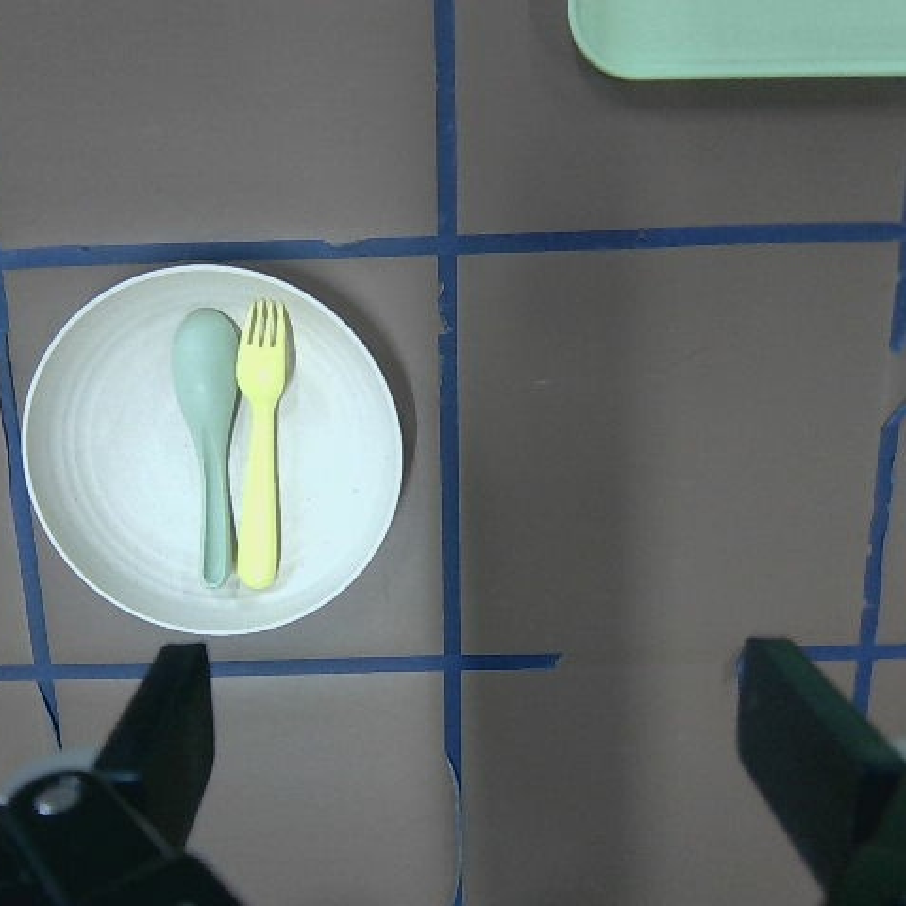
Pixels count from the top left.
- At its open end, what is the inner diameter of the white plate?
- 188 millimetres
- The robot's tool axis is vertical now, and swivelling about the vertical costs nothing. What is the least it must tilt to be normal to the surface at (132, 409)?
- 6°
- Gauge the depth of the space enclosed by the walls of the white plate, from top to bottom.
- 24 millimetres
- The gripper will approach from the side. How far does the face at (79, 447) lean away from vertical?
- 58°
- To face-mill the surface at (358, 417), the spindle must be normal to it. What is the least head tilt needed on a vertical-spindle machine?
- 19°
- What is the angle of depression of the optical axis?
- 76°
